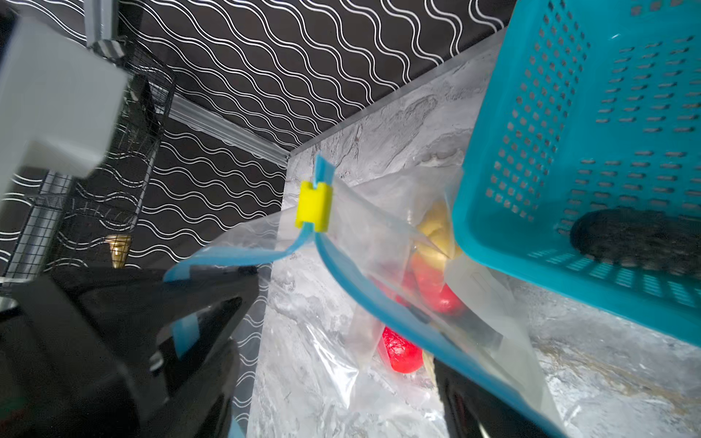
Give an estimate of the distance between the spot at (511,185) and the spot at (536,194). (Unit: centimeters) roughly 4.1 cm
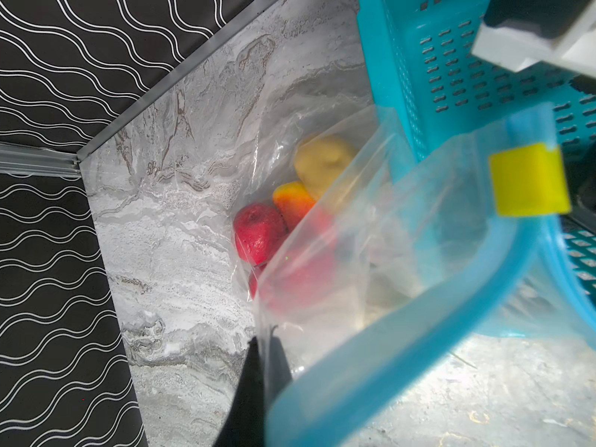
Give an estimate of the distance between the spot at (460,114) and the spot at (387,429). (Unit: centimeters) roughly 30.0 cm
